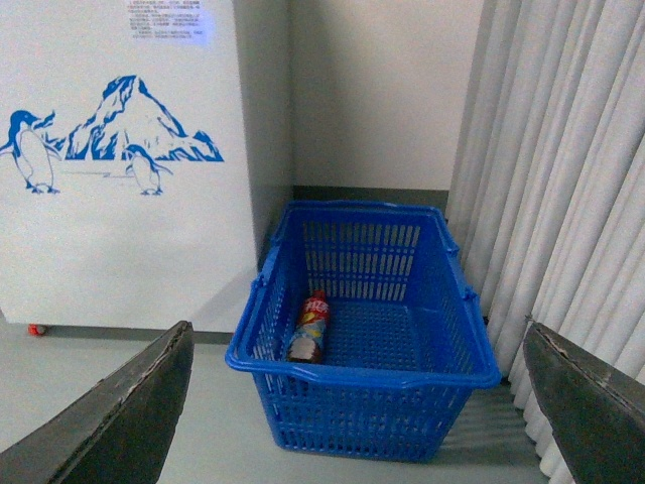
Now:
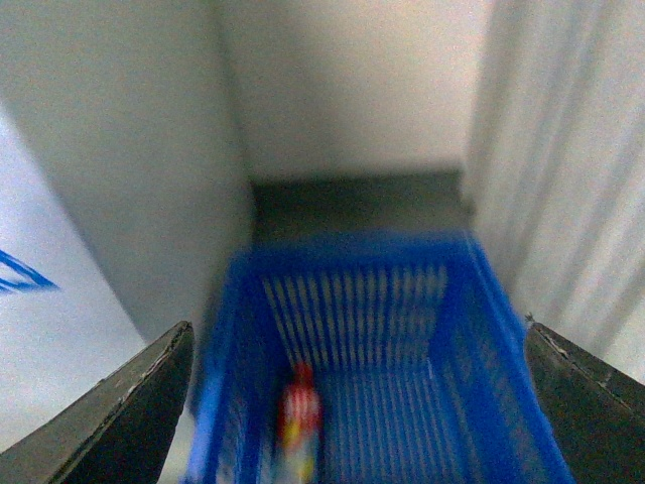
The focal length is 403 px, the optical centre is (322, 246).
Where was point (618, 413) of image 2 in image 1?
on the gripper
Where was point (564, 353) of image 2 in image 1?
on the gripper
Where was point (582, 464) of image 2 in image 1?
on the gripper
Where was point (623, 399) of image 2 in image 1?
on the gripper
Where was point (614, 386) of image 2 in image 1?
on the gripper
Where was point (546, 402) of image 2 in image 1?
on the gripper
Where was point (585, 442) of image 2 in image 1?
on the gripper
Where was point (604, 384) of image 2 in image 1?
on the gripper
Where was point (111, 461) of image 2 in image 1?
on the gripper
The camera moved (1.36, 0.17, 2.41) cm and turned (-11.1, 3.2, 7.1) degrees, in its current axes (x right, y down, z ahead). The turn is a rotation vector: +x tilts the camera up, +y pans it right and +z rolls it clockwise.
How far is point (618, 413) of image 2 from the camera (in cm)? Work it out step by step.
In image 1: it moves with the camera, so can't triangulate
Depth by eye ≈ 7.2 cm
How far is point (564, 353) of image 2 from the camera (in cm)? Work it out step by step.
In image 1: it moves with the camera, so can't triangulate
Depth by eye ≈ 8.6 cm
